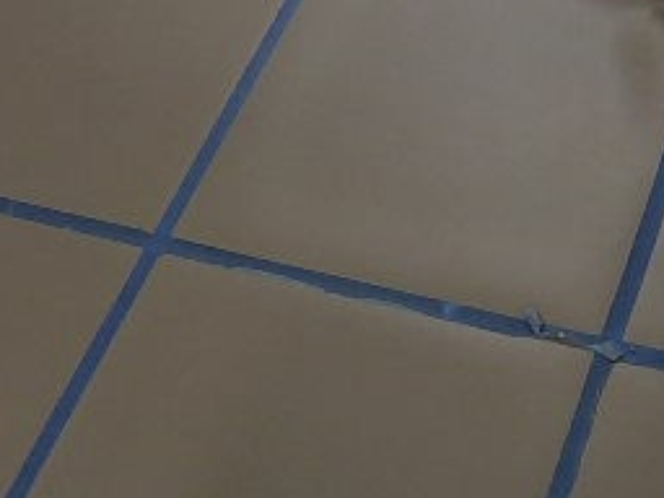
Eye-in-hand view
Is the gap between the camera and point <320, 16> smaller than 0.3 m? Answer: no
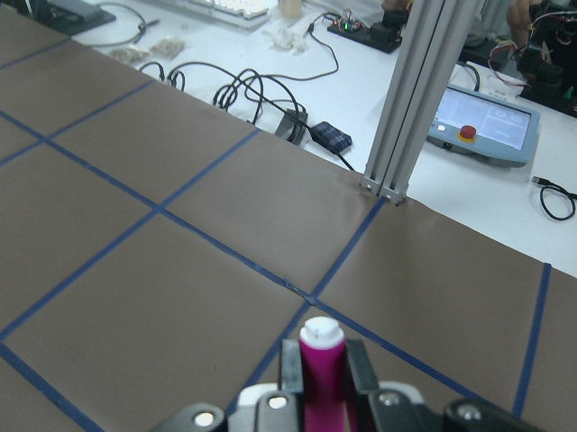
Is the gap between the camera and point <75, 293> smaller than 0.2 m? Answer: no
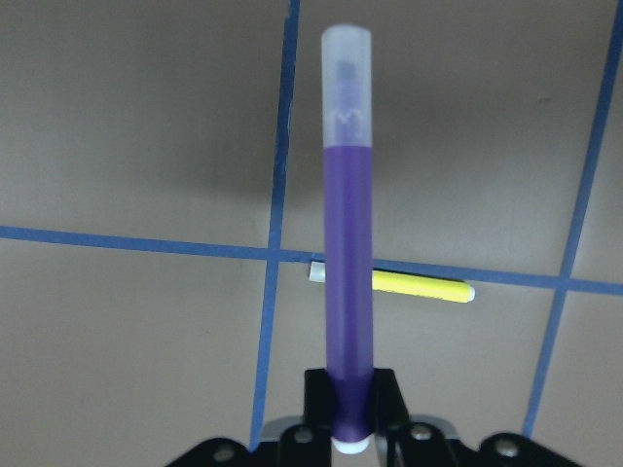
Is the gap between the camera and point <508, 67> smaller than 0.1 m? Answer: no
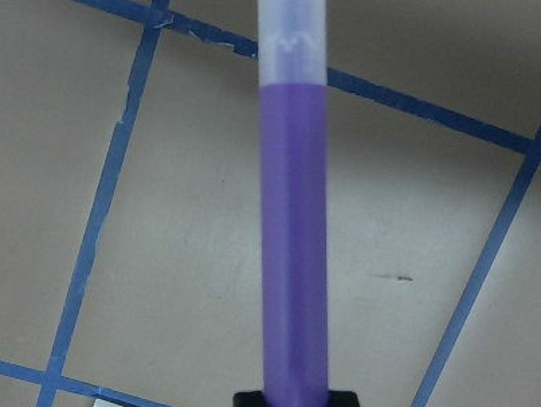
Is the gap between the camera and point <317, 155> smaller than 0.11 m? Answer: no
